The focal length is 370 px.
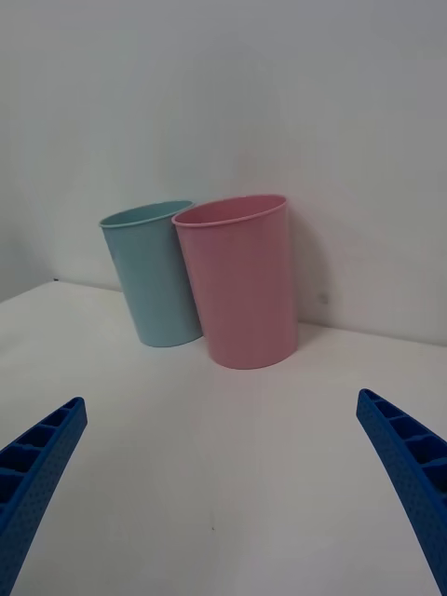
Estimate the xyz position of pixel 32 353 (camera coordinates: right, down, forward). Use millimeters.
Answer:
(-365, 102, 707)

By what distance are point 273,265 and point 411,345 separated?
23.1cm

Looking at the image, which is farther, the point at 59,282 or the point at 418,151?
the point at 59,282

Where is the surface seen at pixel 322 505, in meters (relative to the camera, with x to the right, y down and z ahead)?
(0.093, 0.185, 0.328)

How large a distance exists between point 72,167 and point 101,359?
0.48 m

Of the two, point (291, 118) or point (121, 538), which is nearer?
point (121, 538)

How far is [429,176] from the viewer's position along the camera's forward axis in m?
0.43

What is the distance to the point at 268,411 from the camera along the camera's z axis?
0.45 m

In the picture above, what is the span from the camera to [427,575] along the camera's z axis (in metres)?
0.27

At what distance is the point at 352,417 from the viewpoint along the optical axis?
415mm

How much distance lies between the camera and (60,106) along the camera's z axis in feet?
2.53

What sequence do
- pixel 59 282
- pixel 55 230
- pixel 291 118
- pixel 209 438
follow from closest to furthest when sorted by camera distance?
pixel 209 438
pixel 291 118
pixel 55 230
pixel 59 282

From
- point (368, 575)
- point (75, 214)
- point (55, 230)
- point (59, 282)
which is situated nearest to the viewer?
point (368, 575)

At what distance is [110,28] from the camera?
610 millimetres

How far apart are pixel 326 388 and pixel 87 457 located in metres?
0.30

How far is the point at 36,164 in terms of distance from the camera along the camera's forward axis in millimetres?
923

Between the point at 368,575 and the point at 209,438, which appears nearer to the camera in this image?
the point at 368,575

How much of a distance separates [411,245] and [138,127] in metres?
0.51

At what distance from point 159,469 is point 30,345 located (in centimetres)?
47.7

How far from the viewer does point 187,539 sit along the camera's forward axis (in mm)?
320

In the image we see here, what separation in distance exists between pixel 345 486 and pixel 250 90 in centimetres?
50.9

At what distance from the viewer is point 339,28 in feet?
1.39

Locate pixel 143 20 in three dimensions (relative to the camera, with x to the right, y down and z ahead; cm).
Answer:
(-11.9, -44.0, 56.6)
